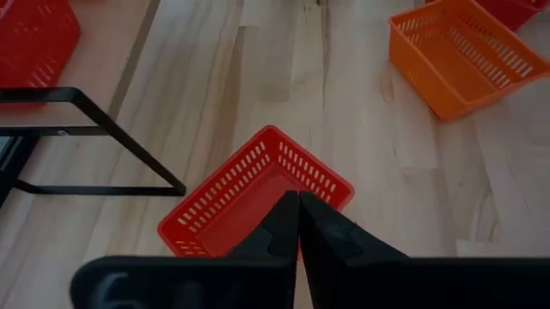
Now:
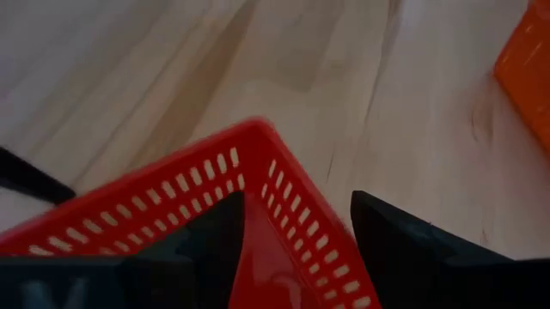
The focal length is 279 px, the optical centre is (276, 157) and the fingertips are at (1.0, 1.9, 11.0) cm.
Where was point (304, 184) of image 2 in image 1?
[299, 148]
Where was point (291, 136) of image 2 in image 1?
[285, 128]
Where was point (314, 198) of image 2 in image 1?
[308, 156]
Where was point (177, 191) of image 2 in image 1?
[238, 171]
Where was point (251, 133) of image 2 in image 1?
[268, 133]
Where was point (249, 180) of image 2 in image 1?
[271, 156]
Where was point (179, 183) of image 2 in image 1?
[238, 167]
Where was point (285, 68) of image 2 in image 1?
[270, 90]
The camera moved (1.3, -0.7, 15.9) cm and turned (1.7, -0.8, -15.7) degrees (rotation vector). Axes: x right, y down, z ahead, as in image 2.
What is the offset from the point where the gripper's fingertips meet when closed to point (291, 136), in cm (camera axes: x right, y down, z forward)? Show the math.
Match in image 1: (285, 128)
Lens distortion: small
Without the rotation = (285, 128) rotated by (-1.7, 0.8, 15.7) degrees = (295, 140)
Disparity in x = 295 - 291 = 4 px, too small to triangulate
Estimated depth ≈ 19.5 cm
Right of the camera = (x - centre x) * depth / focal length = (291 - 276) * 19.5 / 279 = 1.0 cm
Down from the camera = (y - centre y) * depth / focal length = (136 - 157) * 19.5 / 279 = -1.5 cm
From the fingertips = (right, down, depth) - fingertips = (1.0, -1.5, 19.5) - (1.0, 1.9, 11.0) = (0.0, -3.4, 8.5) cm
Is that point where the fingertips would close? no
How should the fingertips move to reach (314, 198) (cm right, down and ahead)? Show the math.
Match in image 1: (308, 156)
Lens distortion: small, but there's too little parallax to triangulate reliably
Estimated depth ≈ 11.3 cm
Right of the camera = (x - centre x) * depth / focal length = (314 - 276) * 11.3 / 279 = 1.5 cm
Down from the camera = (y - centre y) * depth / focal length = (198 - 157) * 11.3 / 279 = 1.7 cm
From the fingertips = (right, down, depth) - fingertips = (1.5, 1.7, 11.3) - (1.0, 1.9, 11.0) = (0.5, -0.2, 0.3) cm
Is that point where the fingertips would close? yes
